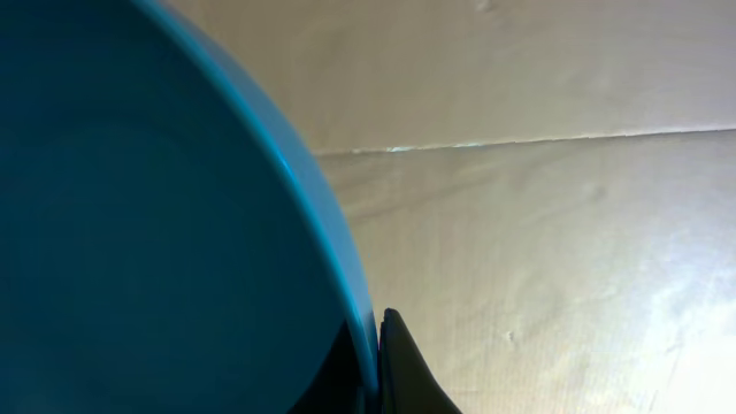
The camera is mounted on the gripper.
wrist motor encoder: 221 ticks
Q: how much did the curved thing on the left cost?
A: can't tell from a photo
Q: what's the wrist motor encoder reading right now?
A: 221 ticks
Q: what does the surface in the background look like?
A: it's a shiny tan or beige surface with a thin seam running across it.
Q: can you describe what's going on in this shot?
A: a big blue object with a curved rim fills the left side, very close to the camera. behind it is a shiny tan surface with a seam and a bright glare in the lower right. a dark pointed shape, probably the gripper's tip, pokes up at the bottom.
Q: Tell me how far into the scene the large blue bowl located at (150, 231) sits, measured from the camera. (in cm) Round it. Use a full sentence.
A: The depth of the large blue bowl located at (150, 231) is 13 centimeters.
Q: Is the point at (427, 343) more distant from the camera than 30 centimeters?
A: Yes.
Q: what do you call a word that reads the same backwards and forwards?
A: it's called a palindrome, like 'level'.
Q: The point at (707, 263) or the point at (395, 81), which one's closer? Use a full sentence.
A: Weighing the point at (395, 81) against the point at (707, 263) for camera distance, the nearer is the point at (395, 81).
